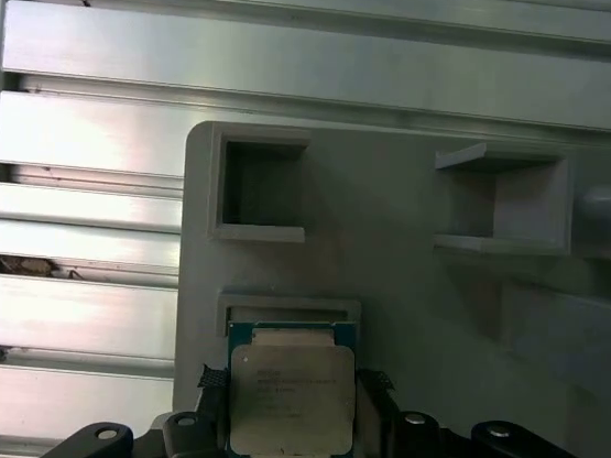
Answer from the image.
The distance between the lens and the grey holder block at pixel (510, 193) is 18 centimeters.
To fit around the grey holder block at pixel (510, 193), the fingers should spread 5 centimeters.
